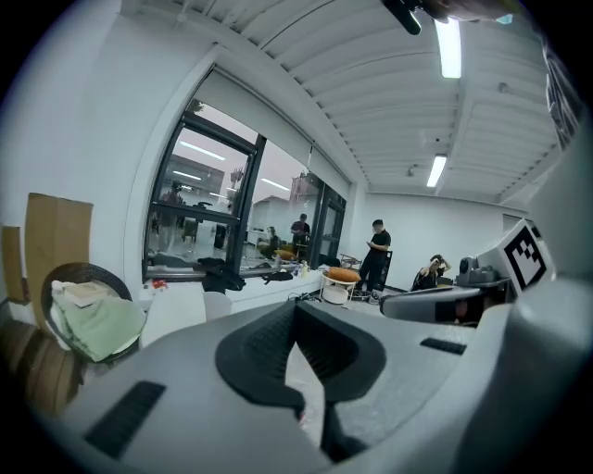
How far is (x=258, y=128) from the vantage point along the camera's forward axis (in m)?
1.326

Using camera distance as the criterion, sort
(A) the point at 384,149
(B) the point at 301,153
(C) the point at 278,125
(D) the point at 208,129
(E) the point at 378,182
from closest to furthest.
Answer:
(D) the point at 208,129 < (C) the point at 278,125 < (B) the point at 301,153 < (A) the point at 384,149 < (E) the point at 378,182

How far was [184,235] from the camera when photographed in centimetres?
117.9

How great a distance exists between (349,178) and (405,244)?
7.767 feet

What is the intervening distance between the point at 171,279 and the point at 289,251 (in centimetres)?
169.4

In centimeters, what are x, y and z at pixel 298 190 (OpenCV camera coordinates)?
(6.4, -71.8, 220.8)

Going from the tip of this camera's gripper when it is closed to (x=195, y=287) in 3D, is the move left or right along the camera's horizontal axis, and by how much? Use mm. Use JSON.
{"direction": "left", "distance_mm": 915}

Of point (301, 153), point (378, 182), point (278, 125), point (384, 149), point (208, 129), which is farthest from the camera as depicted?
point (378, 182)

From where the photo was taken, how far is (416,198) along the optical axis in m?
3.120

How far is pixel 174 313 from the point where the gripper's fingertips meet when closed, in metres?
1.028

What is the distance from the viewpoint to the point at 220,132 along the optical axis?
1.109 metres

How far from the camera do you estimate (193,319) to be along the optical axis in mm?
750

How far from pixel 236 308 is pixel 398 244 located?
13.397ft

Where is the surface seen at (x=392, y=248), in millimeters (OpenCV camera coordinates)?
(2722, 399, 3436)

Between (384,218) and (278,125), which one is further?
(384,218)

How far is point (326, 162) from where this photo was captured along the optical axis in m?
2.448

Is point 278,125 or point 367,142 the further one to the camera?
point 367,142

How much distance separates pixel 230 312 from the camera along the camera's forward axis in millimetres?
1006

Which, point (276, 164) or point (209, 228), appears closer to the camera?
point (209, 228)

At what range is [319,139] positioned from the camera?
6.536 ft

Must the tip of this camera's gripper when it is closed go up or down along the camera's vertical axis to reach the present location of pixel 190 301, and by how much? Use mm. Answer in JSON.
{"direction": "down", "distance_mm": 424}

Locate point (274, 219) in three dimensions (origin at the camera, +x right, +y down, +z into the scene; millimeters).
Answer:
(-284, -205, 1949)

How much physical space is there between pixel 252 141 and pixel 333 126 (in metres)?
1.445

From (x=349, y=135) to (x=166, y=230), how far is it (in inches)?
117.57

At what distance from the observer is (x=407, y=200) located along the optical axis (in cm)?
327.6

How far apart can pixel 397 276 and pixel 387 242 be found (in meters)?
1.518

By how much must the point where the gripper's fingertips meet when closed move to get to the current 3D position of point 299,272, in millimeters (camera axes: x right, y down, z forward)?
(68, 549, 2034)
